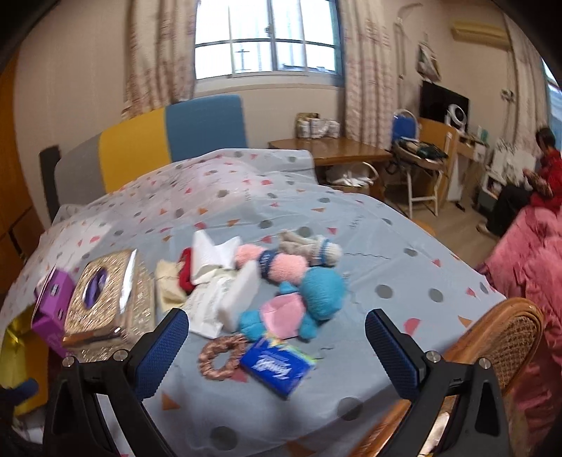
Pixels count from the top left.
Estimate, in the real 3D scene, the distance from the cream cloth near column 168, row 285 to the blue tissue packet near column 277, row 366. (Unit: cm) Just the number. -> 22.8
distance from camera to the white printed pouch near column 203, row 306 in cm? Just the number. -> 30.0
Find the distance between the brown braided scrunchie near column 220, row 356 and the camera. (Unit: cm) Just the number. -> 25.6
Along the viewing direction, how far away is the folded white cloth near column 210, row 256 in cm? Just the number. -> 36.0
